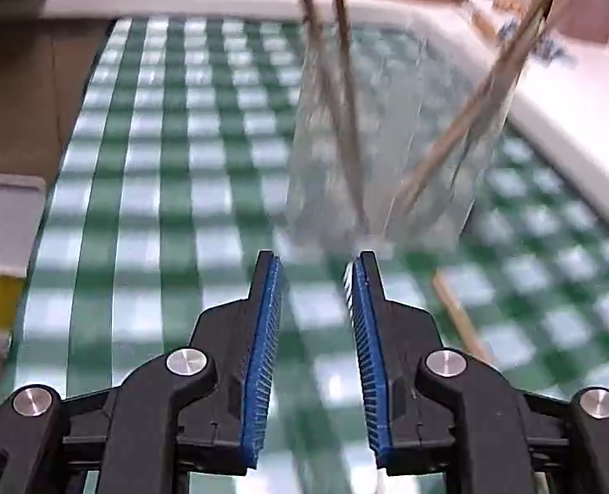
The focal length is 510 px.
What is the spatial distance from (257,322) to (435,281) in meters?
0.28

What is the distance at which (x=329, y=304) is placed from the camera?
0.34m

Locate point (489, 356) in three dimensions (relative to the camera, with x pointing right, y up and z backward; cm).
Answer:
(12.0, -7.7, -31.5)

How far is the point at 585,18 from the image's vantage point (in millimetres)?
758

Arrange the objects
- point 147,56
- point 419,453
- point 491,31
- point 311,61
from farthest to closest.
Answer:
point 491,31
point 147,56
point 311,61
point 419,453

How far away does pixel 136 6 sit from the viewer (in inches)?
26.31

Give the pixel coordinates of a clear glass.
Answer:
[385,164]

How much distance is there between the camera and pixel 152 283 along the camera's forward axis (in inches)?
12.87

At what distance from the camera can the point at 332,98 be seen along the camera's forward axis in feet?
0.96

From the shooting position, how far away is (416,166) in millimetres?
338

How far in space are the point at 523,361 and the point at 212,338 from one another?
10.94 inches

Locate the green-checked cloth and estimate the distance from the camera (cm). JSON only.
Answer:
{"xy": [171, 131], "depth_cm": 46.9}

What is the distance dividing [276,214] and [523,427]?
337mm

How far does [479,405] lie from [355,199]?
282 millimetres

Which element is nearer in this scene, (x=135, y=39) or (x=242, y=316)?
(x=242, y=316)

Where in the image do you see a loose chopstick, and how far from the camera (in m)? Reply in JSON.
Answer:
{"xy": [456, 316], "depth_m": 0.338}

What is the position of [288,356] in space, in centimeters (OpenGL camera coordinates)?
(-0.9, -6.7, -30.1)

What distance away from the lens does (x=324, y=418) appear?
272mm

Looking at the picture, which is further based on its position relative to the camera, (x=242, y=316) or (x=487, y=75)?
(x=487, y=75)

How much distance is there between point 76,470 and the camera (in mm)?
73
